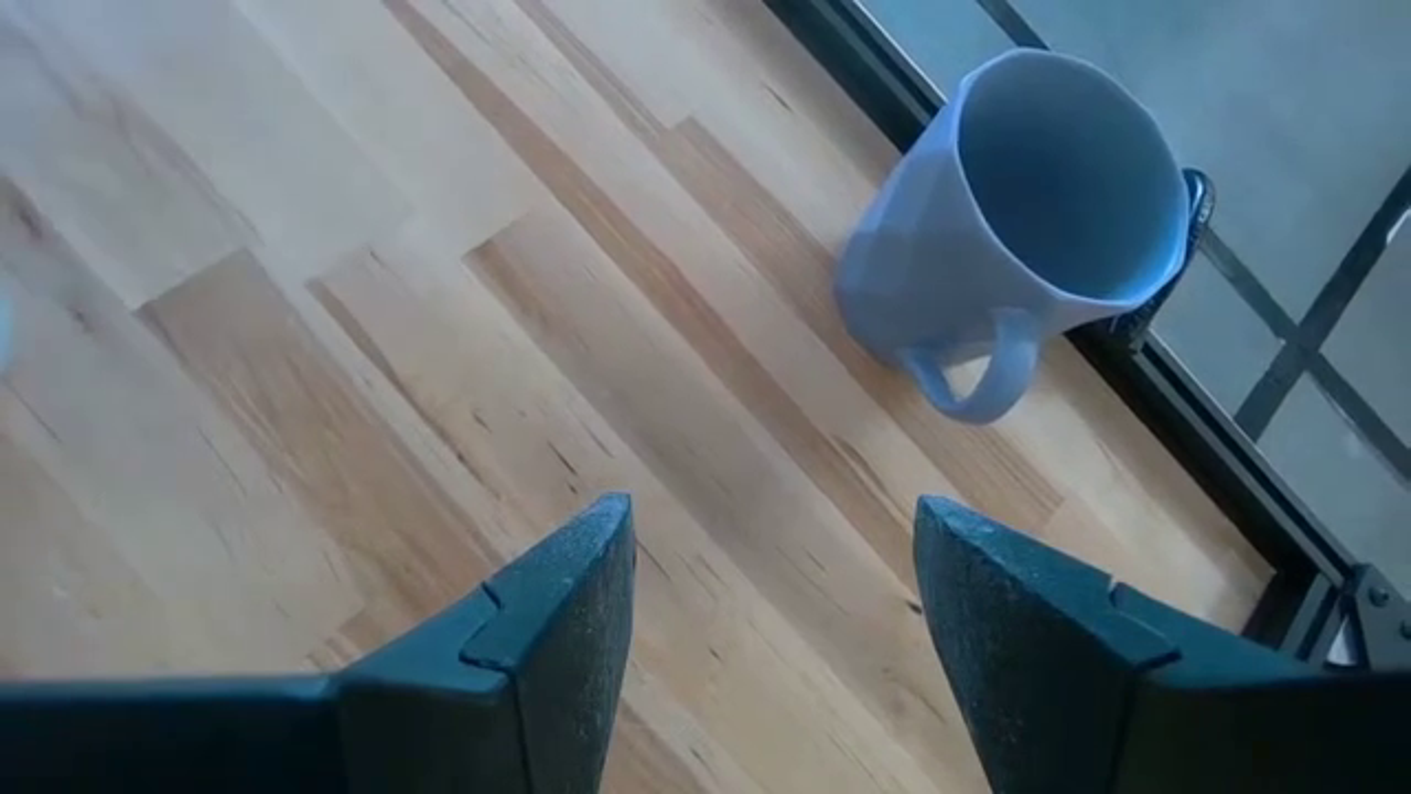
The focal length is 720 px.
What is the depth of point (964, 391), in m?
0.299
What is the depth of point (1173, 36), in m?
1.828
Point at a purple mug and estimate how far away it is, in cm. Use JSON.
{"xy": [1028, 221], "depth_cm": 27.0}
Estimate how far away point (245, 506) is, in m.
0.218
